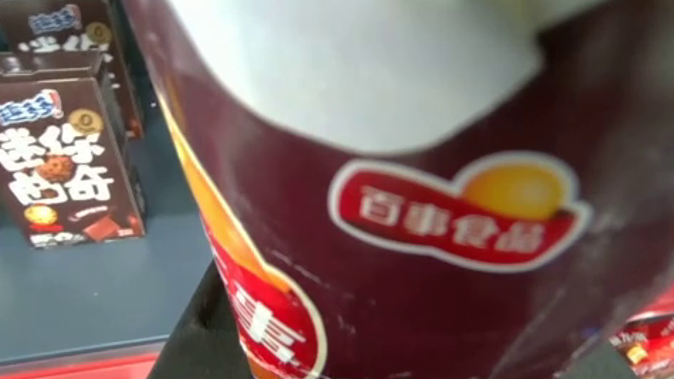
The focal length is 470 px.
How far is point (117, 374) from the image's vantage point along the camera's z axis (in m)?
0.31

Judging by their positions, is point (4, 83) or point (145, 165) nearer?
point (4, 83)

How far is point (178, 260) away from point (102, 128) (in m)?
0.12

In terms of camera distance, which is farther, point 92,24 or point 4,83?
point 92,24

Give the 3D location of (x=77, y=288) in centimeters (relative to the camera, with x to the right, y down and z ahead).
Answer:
(-19.6, 7.5, 35.0)

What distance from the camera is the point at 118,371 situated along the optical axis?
0.31 meters

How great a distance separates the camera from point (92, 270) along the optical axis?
0.36 meters

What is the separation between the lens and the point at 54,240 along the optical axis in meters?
0.37

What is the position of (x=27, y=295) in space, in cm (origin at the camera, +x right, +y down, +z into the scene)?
(-23.0, 7.9, 34.2)

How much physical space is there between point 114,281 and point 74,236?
0.05 meters

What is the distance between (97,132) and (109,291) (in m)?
0.12

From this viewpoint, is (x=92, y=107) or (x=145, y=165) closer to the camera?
(x=92, y=107)

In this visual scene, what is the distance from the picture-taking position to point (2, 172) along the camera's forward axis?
32.2 cm

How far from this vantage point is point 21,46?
400 millimetres

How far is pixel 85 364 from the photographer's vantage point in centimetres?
30.7

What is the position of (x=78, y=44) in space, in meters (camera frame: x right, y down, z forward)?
(-0.223, -0.125, 0.410)

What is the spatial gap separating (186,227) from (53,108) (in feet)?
0.47

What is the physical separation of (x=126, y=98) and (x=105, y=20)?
0.07 m

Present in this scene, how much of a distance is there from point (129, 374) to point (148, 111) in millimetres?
295

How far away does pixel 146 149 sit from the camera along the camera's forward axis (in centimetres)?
47.4

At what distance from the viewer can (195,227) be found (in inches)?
15.93
